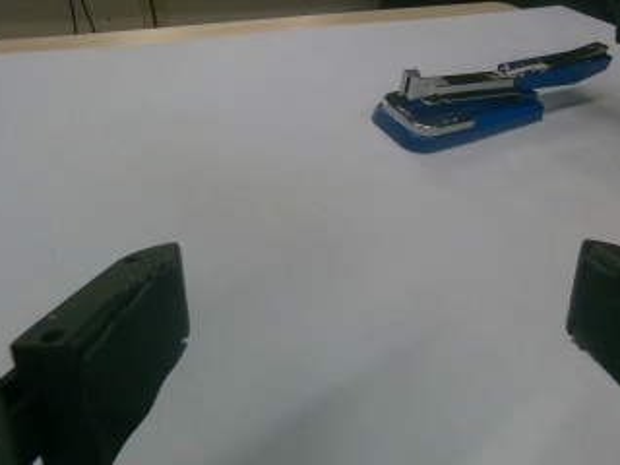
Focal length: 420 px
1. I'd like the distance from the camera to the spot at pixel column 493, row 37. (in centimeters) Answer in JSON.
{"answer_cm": 44.4}
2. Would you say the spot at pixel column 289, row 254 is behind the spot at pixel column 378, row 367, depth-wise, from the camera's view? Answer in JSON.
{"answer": true}
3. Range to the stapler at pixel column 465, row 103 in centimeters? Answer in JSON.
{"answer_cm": 28.4}
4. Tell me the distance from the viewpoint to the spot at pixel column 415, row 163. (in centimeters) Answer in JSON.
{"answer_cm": 25.9}
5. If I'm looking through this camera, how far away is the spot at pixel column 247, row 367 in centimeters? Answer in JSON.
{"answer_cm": 15.7}
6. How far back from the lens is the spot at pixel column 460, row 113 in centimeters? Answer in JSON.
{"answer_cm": 28.1}
